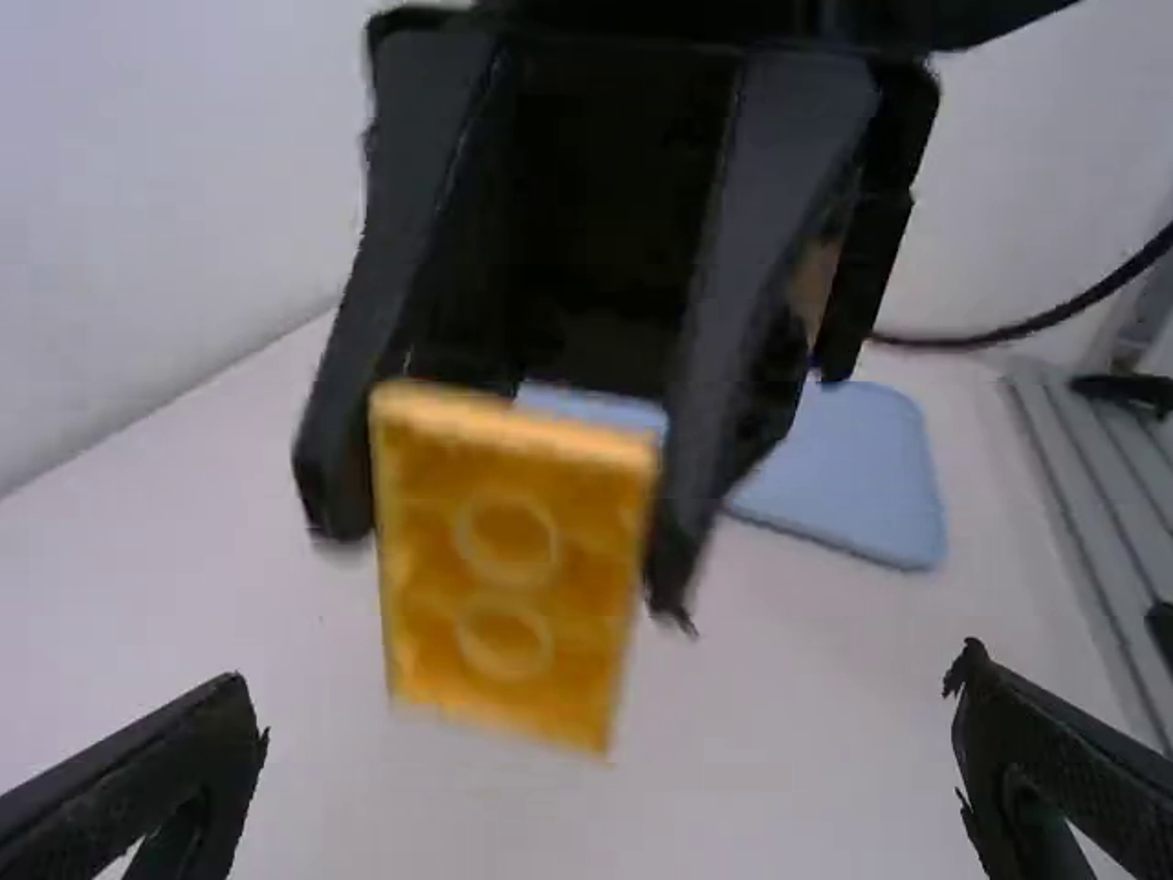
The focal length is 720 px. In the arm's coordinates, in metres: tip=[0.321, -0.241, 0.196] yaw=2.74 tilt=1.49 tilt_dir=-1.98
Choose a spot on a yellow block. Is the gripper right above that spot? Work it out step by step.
Yellow block: at (510, 578)
Going straight down, the gripper lands at: (605, 706)
Offset right in the image ~ -0.013 m
Offset up in the image ~ -0.005 m, after correcting for the viewing angle (in raw pixels, the point is above the landing spot)
Image right, in the arm's axes = (cos(yaw), sin(yaw)) = (cos(2.74), sin(2.74)) = (-0.920, 0.391)
Image up, in the arm's axes = (-sin(yaw), cos(yaw)) = (-0.391, -0.920)
Move = offset right * image right + offset up * image up = -0.013 * (-0.920, 0.391) + (-0.005) * (-0.391, -0.920) = (0.014, 0.000) m
Goal = tip + move = (0.321, -0.241) + (0.014, 0.000) = (0.335, -0.241) m
Length of the move = sqrt(0.014**2 + 0.000**2) = 0.014 m
Lined up (within 0.02 m)? 0.014 < 0.02, so yes
